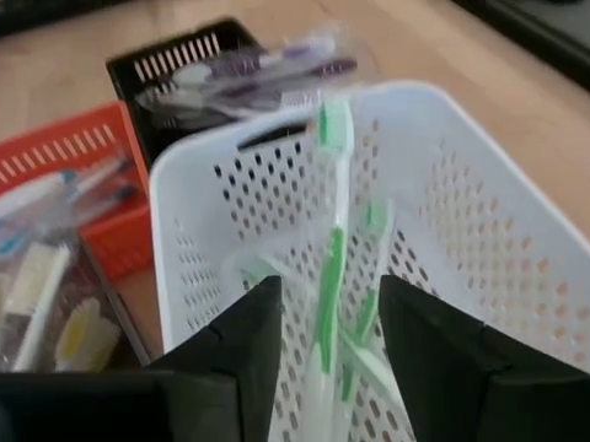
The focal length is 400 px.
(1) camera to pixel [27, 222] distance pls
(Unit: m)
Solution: Estimated at 0.223 m.
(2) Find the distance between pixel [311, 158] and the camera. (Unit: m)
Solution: Close to 0.219 m.
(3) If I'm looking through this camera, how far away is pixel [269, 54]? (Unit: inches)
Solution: 9.5 in from the camera.
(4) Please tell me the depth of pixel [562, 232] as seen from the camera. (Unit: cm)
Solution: 14.3 cm.
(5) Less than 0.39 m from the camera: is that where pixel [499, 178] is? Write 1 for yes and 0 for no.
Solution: 1
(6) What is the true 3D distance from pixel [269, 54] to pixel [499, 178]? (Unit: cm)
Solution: They're about 15.1 cm apart.
